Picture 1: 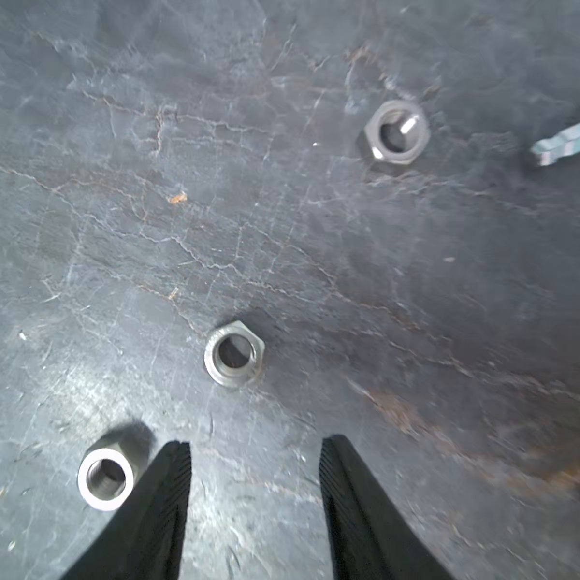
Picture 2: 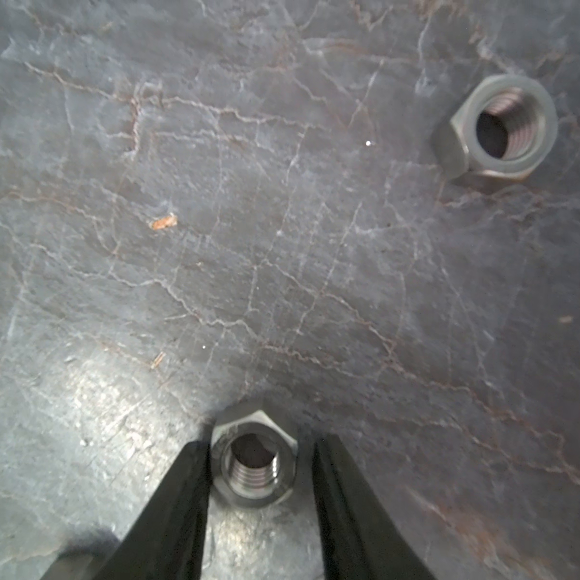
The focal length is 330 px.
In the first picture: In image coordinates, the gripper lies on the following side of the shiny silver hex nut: left.
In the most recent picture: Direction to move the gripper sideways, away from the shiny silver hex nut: left.
